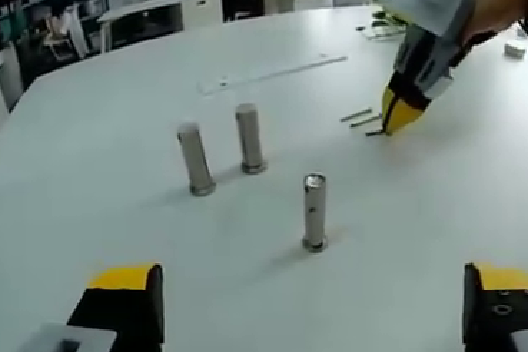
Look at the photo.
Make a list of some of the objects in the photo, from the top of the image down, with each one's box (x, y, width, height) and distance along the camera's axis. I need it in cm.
1. metal cylinder: [235, 103, 31, 72], 26.2 cm
2. metal cylinder: [177, 123, 39, 73], 25.9 cm
3. metal cylinder: [303, 173, 23, 79], 18.1 cm

